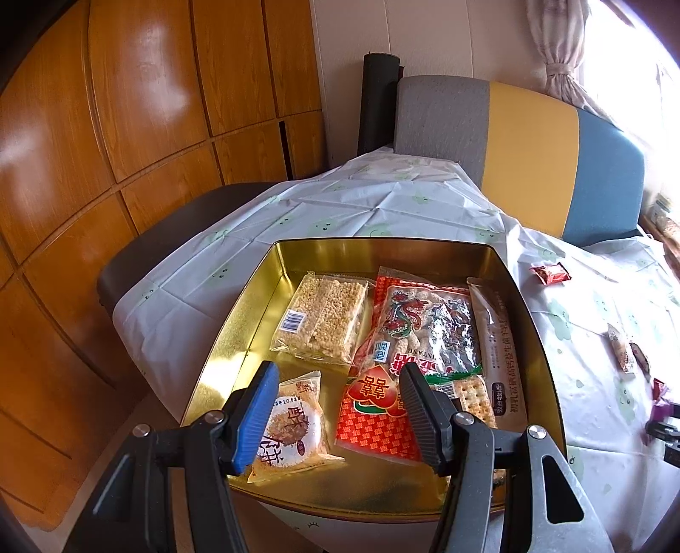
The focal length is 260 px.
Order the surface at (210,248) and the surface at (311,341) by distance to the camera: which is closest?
the surface at (311,341)
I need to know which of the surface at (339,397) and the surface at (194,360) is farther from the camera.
the surface at (194,360)
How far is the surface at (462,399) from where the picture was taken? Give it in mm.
about 169 millimetres
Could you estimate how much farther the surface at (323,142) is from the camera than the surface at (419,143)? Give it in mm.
about 428 millimetres
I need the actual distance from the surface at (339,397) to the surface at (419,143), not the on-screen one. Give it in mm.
about 991 millimetres
